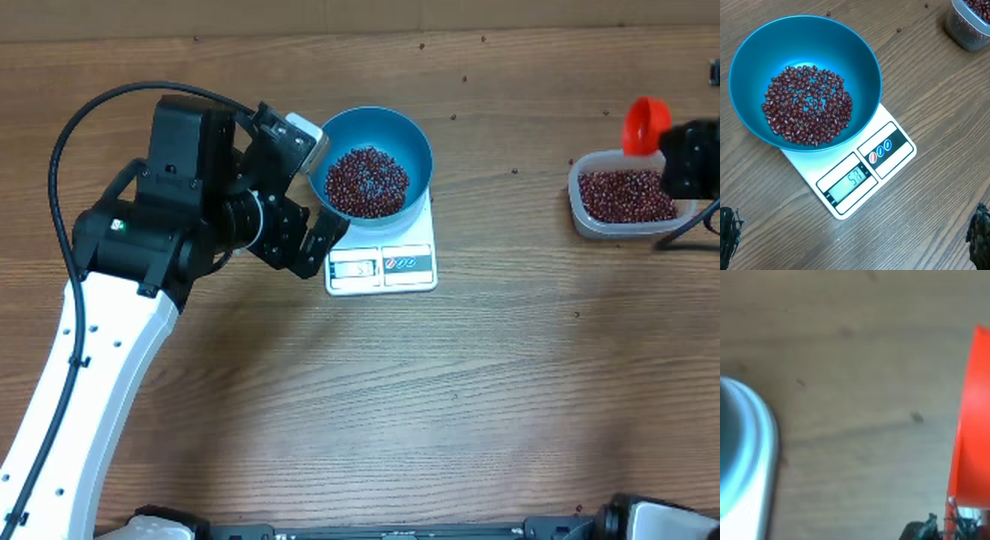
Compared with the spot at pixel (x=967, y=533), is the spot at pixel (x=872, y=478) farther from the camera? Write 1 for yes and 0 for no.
1
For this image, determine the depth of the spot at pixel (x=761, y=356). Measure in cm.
The camera's distance to the spot at pixel (x=761, y=356) comes out to 49.3 cm.
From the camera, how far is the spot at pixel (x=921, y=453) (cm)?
The depth of the spot at pixel (x=921, y=453) is 39.0 cm.
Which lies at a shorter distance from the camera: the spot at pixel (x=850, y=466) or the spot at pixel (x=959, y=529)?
Out of the spot at pixel (x=850, y=466) and the spot at pixel (x=959, y=529), closest to the camera is the spot at pixel (x=959, y=529).
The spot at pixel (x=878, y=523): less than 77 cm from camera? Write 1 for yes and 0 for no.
1
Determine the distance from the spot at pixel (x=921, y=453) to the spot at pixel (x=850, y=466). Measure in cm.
The straight-line distance between the spot at pixel (x=921, y=453) and the spot at pixel (x=850, y=466) is 6.6 cm.
